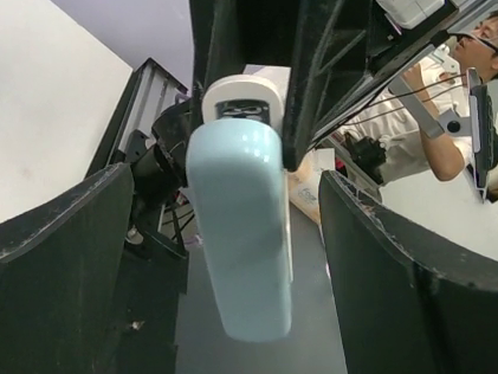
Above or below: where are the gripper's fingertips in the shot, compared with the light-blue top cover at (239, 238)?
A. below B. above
B
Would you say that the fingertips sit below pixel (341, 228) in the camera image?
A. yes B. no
B
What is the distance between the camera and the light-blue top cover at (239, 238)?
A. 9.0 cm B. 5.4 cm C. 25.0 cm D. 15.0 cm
D
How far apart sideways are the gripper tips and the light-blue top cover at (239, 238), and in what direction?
0.5 cm to the right
